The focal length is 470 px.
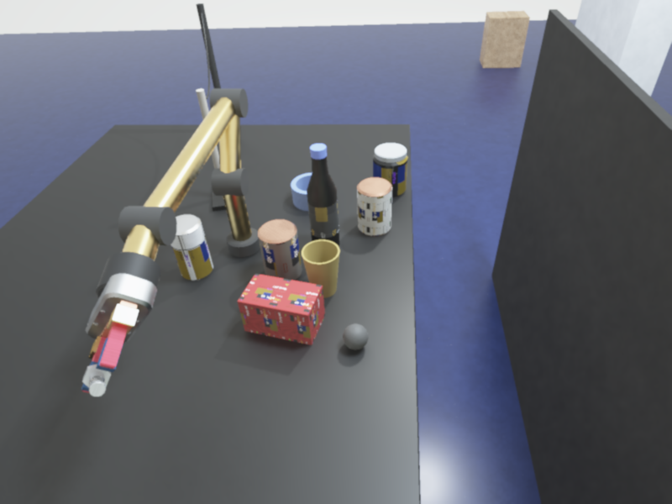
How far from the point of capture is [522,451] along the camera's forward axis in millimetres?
1287

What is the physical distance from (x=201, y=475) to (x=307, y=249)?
0.41 meters

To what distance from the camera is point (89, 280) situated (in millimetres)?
965

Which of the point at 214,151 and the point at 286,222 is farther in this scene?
the point at 214,151

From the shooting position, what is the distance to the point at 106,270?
57.0 cm

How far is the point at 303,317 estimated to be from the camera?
30.10 inches

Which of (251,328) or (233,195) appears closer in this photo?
(251,328)

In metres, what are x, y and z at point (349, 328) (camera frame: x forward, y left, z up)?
(0.777, -0.023, -0.126)

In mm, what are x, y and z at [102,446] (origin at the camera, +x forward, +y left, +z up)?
(679, 338, -282)

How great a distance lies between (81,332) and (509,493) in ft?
3.56

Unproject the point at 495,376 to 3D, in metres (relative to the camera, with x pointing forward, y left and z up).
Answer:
(1.477, -0.502, -0.393)

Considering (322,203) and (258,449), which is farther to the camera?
(322,203)

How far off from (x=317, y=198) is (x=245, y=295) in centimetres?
24.1

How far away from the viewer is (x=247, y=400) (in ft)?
2.39

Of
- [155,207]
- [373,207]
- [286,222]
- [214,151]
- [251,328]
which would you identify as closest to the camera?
[155,207]

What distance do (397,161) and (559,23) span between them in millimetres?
542

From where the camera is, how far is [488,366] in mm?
1507

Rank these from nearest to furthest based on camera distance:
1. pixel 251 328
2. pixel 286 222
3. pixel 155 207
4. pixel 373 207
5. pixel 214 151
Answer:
1. pixel 155 207
2. pixel 251 328
3. pixel 286 222
4. pixel 373 207
5. pixel 214 151

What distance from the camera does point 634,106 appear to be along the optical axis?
2.560 ft

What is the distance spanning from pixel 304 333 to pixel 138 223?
319 mm

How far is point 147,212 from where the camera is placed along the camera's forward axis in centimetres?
63.0

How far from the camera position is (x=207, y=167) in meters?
1.32

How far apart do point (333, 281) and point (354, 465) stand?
0.33 m
